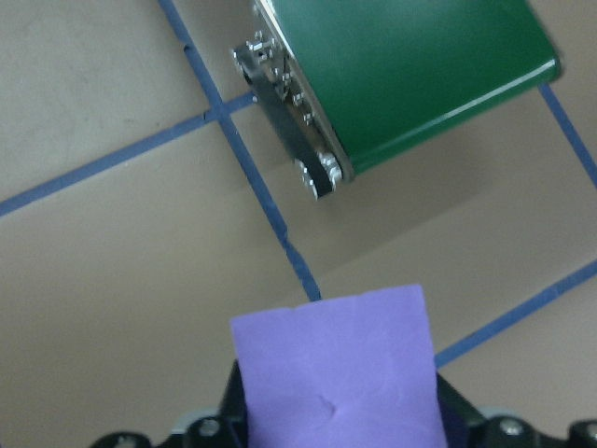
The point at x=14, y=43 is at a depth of 32.4 centimeters.
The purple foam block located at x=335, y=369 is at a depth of 13.9 centimeters.
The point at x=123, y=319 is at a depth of 30.3 centimeters.
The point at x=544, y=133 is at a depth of 33.9 centimeters.
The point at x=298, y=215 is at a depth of 32.0 centimeters.
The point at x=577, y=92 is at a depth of 34.5 centimeters.
